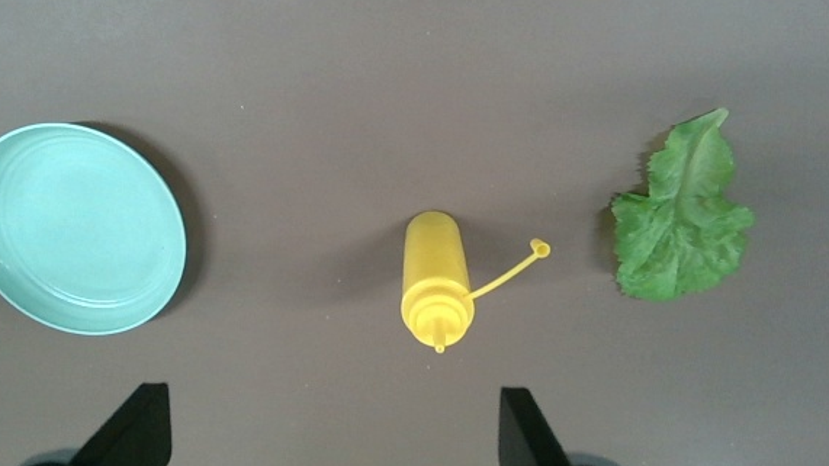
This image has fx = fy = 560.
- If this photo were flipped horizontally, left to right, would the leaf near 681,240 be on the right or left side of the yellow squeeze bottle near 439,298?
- left
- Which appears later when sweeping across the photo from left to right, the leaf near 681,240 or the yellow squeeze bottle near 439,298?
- the leaf
